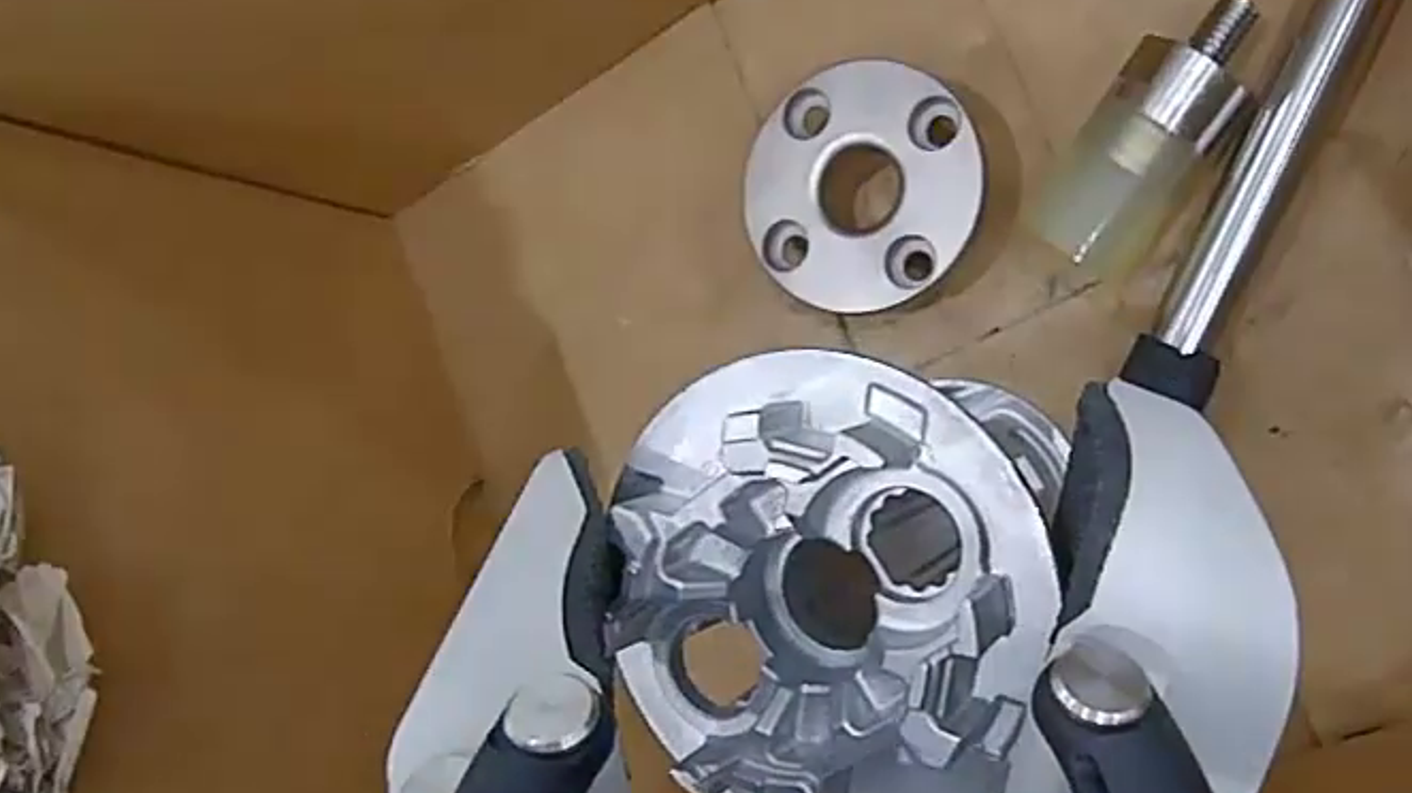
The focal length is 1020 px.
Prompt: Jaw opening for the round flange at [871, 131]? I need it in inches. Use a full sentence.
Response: From the image, the width of the round flange at [871, 131] is estimated at 2.2 inches.

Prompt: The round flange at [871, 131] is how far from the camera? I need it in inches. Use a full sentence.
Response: The estimated depth of the round flange at [871, 131] from the camera is 9.0 inches.

